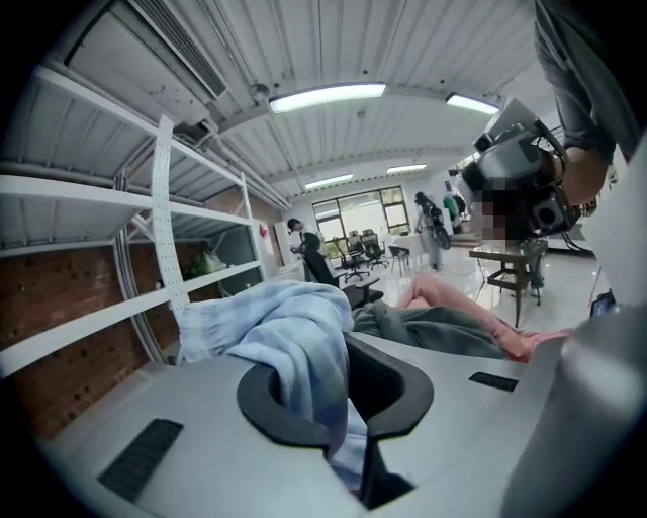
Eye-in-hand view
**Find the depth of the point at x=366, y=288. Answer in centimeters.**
130.7 cm

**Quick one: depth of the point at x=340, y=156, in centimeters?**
318.7 cm

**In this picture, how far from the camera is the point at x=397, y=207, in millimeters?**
4911 mm

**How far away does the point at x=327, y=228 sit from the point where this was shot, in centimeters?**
502.1 cm

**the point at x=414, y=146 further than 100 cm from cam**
yes

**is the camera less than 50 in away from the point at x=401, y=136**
no

